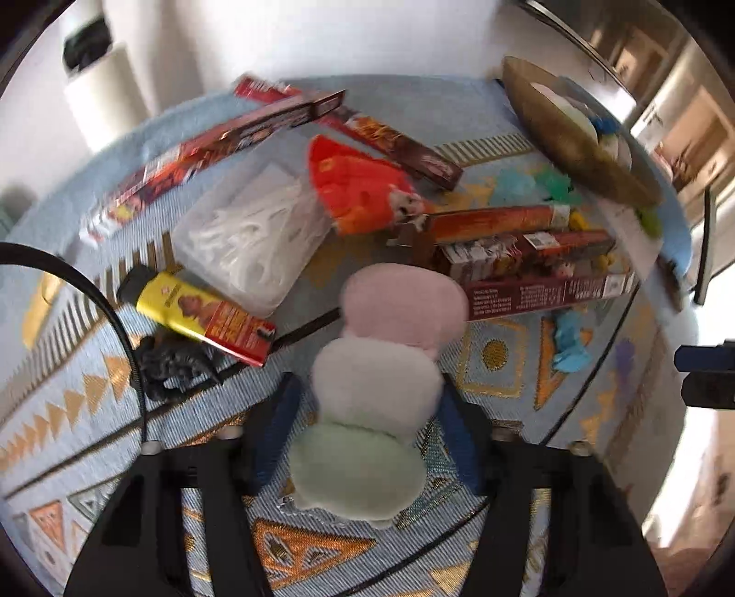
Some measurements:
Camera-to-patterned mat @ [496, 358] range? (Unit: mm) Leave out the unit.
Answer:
140
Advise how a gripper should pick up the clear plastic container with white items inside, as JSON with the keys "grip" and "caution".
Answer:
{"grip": "close the fingers gently on two opposite sides of the container", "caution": "keep it level and avoid squeezing hard, so the thin plastic doesn't bend and the contents don't spill"}
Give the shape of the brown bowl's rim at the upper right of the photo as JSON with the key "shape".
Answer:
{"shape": "rounded"}
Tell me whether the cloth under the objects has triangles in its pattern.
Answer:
Yes, it has triangles.
